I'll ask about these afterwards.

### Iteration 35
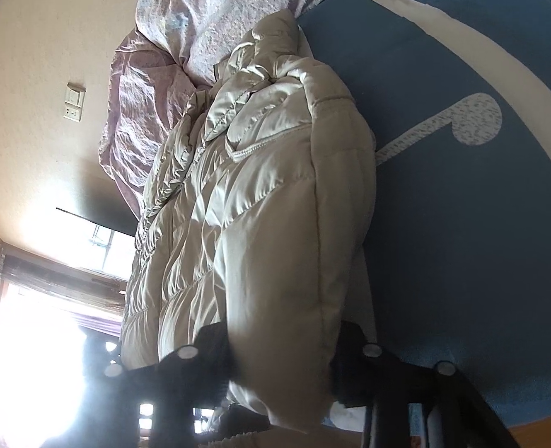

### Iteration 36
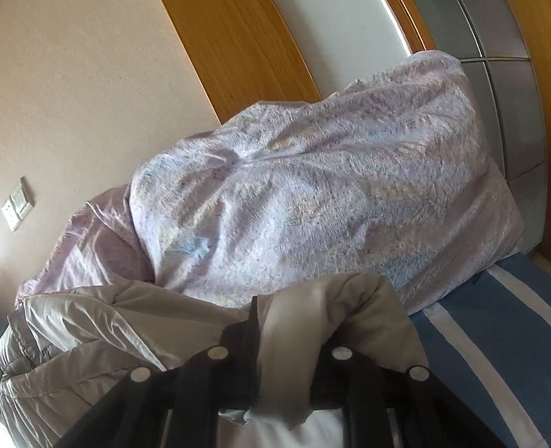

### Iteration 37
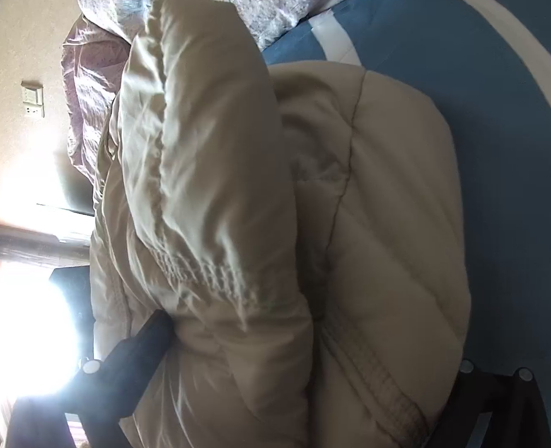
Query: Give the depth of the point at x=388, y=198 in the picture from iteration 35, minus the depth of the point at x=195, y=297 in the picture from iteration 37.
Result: 2.0 in
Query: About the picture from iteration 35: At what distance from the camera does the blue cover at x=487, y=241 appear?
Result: 3.0 in
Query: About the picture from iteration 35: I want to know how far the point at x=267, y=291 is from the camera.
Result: 3.7 in
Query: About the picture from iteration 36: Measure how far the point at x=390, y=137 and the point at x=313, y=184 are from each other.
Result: 4.4 in
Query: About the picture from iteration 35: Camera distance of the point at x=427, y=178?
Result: 4.2 in
